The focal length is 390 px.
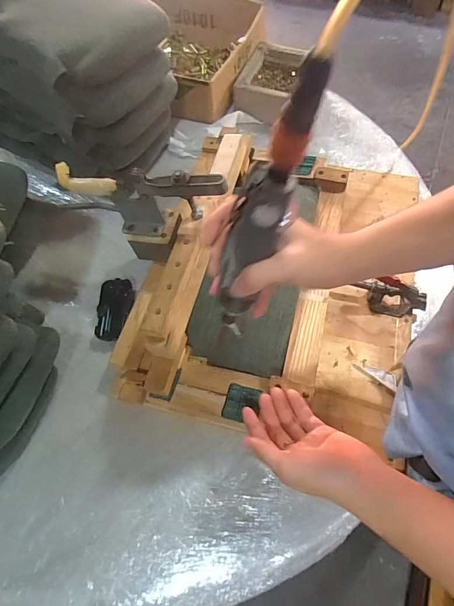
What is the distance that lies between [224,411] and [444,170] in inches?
66.65

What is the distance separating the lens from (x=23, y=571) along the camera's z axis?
19.44 inches

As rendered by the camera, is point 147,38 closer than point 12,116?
Yes

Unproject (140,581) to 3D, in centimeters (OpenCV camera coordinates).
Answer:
(-10.8, 34.9, 49.0)

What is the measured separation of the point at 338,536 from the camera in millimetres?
518

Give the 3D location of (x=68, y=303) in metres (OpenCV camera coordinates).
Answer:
(-0.282, 0.001, 0.694)

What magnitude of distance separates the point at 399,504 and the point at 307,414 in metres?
0.138

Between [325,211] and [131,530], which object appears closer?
[131,530]

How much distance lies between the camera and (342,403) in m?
0.559

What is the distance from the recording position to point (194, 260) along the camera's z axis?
544 millimetres

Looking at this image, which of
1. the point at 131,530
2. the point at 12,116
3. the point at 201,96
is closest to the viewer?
the point at 131,530

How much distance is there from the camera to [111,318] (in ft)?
2.170

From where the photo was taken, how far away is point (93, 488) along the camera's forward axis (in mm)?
540

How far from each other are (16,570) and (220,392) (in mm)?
339

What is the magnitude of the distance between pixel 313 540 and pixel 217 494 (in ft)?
0.450

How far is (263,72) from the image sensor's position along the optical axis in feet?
2.906

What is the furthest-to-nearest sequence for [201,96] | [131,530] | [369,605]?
[369,605] → [201,96] → [131,530]

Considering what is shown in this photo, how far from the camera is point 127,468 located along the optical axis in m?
0.554

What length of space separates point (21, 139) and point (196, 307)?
20.95 inches

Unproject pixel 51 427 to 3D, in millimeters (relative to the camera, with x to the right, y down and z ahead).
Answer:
(-266, 189, 591)

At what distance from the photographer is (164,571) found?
0.494 m

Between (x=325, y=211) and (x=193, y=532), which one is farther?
(x=325, y=211)

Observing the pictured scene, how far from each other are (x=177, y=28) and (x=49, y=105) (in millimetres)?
558
